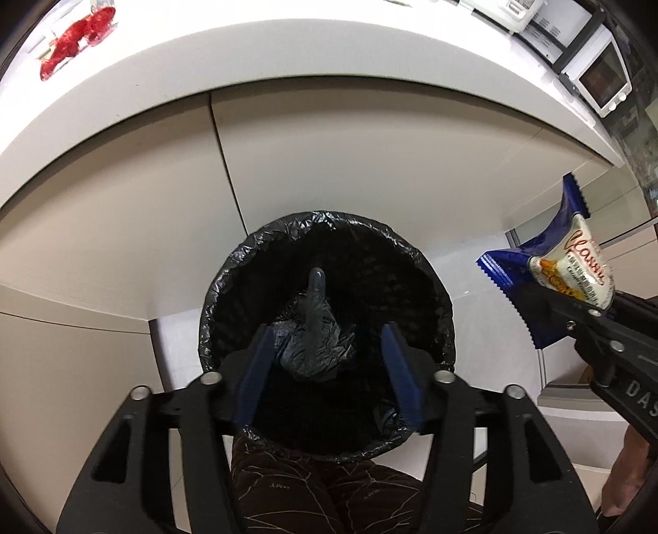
black-lined trash bin position in the image: (432, 296)
